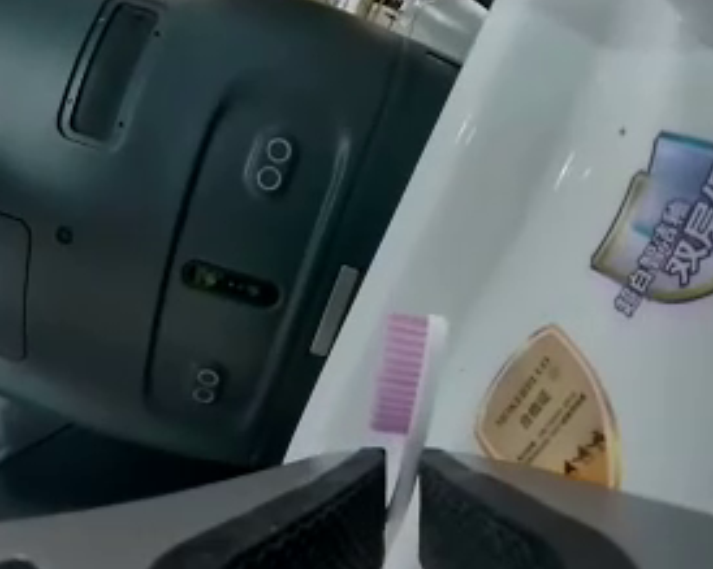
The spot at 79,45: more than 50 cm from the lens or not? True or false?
False.

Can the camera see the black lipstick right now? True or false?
False.

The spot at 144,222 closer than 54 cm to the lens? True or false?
True.

